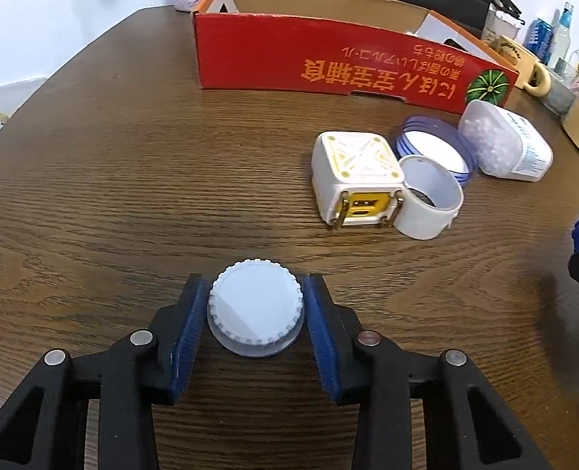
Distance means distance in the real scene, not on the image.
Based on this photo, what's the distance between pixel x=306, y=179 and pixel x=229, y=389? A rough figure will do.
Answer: 123 millimeters or so.
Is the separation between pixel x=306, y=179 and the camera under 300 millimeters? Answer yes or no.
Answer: yes
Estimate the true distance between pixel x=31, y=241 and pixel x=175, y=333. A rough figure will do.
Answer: Just about 130 millimeters.
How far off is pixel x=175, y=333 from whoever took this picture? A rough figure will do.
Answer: It's 75 millimeters away.
